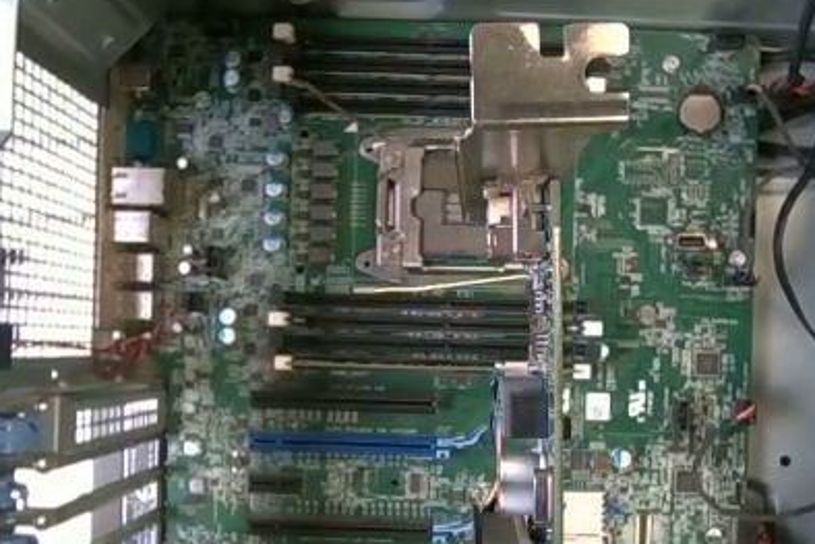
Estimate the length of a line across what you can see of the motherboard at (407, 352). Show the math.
Physical size ≈ 29.1 cm
Endpoints: (151, 345), (748, 362)
Size in the image = √((748 - 151)² + (362 - 345)²) = 597 px
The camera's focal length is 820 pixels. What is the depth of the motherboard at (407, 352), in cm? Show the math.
Depth = focal length × physical size / size in the image = 820 × 29.1 / 597 = 40.0 cm
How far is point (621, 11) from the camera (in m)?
0.384
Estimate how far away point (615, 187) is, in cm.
39.7
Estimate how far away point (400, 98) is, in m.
0.395
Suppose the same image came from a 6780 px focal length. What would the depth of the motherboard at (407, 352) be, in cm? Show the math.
Depth = focal length × physical size / size in the image = 6780 × 29.1 / 597 = 330.5 cm
